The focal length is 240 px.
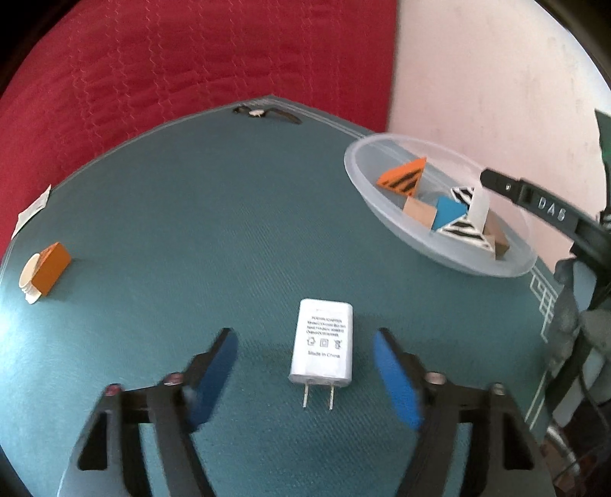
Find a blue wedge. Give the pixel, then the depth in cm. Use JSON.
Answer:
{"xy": [449, 214], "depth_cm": 17.8}

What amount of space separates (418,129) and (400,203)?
0.742 metres

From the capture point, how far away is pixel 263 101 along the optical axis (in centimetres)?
45.7

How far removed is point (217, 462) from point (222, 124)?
0.470m

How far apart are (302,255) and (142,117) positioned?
0.550m

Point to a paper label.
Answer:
(33, 208)

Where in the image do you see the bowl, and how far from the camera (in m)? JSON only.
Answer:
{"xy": [355, 168], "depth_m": 0.184}

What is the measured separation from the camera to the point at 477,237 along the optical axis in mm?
145

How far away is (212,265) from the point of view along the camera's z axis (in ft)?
0.526

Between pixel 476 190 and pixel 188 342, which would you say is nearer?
pixel 188 342

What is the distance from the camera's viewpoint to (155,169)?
26.0 cm

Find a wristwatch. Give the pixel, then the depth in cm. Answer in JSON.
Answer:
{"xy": [265, 114], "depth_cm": 37.4}

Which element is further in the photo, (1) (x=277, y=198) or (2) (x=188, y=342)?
(1) (x=277, y=198)

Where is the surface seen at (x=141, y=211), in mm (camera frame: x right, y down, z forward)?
(-177, -61, 202)

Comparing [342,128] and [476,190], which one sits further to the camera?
[342,128]

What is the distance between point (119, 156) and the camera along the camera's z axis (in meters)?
0.312

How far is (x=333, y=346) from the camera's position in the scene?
106 millimetres

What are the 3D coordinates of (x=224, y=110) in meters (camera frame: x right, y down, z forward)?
(-0.184, -0.354, 0.418)

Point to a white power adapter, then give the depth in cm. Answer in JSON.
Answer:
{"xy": [321, 344], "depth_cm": 10.7}

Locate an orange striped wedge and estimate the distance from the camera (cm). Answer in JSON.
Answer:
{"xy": [405, 180], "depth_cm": 20.7}

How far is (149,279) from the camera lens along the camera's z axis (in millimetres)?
150

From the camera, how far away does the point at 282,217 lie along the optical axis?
7.57 inches

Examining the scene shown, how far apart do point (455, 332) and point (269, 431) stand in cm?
12.9
